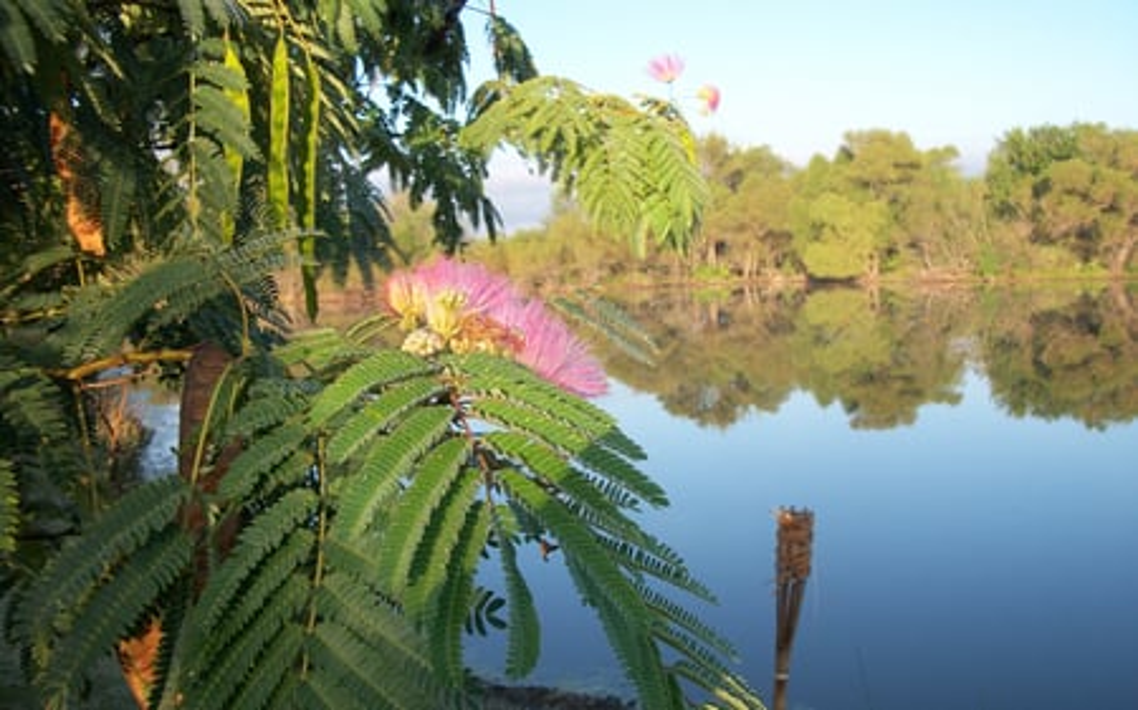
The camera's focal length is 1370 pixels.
How long is the pink flower puff located at <489, 322> physically? Round it.
Answer: Around 9 centimeters.
